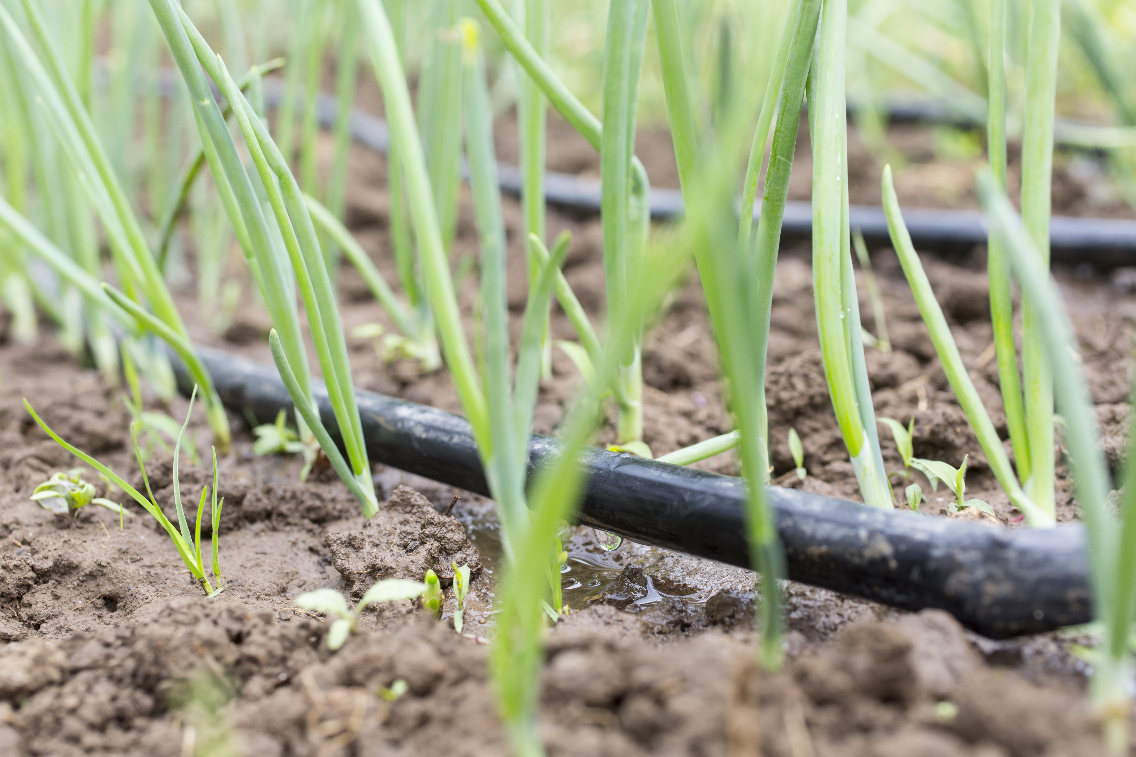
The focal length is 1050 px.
**how big is the weed seedling at (352,619) lengthwise
Round it. Say it as you would aloud.**
one inch

**The dirt clump at (401,543) or the green stalk at (494,298), farther from camera?**
the dirt clump

**Is the drip irrigation hose at (719,531) more than 1 inch in width?**
no

**Determine whether the green shoot at (954,361) or the onion seedling at (495,387) is closer to the camera.**
the onion seedling

